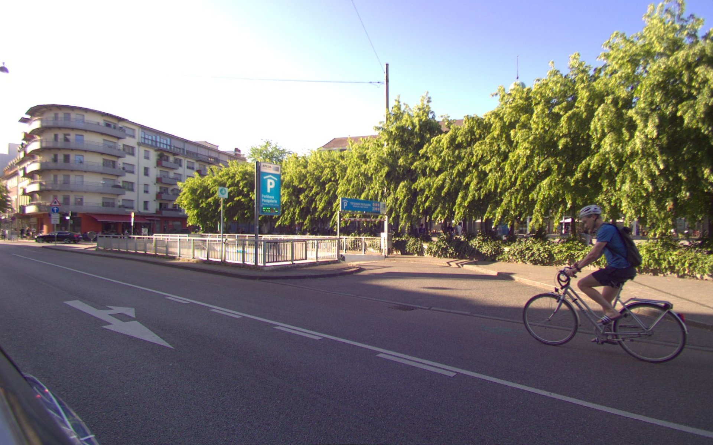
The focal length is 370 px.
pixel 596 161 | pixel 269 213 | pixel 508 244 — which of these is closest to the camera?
pixel 596 161

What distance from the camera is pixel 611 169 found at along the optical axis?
11.9 metres

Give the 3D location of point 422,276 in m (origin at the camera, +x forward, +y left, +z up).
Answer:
(12.41, -2.39, -1.79)

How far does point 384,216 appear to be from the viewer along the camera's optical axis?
20805mm

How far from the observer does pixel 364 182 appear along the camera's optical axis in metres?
22.1

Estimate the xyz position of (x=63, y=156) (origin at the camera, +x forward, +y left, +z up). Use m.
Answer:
(51.72, 40.13, 8.75)

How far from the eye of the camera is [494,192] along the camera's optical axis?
15813 mm

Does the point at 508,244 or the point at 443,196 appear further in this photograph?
the point at 443,196

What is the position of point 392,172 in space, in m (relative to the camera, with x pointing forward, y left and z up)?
(19.58, -2.20, 2.51)

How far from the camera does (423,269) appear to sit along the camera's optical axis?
1463 centimetres

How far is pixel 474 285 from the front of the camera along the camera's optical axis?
412 inches

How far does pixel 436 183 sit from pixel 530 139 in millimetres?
4576

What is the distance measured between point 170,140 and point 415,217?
204 ft

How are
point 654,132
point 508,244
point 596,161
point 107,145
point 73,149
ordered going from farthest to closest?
1. point 107,145
2. point 73,149
3. point 508,244
4. point 596,161
5. point 654,132

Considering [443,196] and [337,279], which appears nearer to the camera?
[337,279]

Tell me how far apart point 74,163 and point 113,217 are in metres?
8.83

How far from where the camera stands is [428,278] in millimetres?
11985

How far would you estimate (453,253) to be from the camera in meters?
17.6

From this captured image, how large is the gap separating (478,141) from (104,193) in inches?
2187

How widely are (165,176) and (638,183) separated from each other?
230 ft

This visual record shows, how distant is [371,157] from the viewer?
21916 millimetres

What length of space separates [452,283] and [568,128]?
6462mm

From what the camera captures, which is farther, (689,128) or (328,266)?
(328,266)
